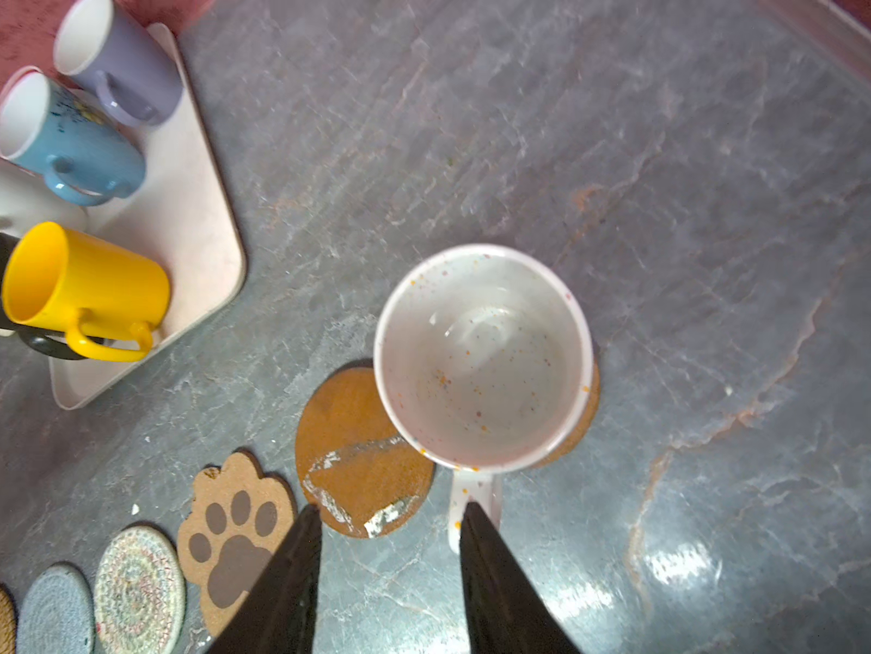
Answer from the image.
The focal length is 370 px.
- the yellow mug at pixel (81, 287) grip opening: 0.083 meters
- lens-to-blue mug at pixel (52, 134) distance: 0.333 meters
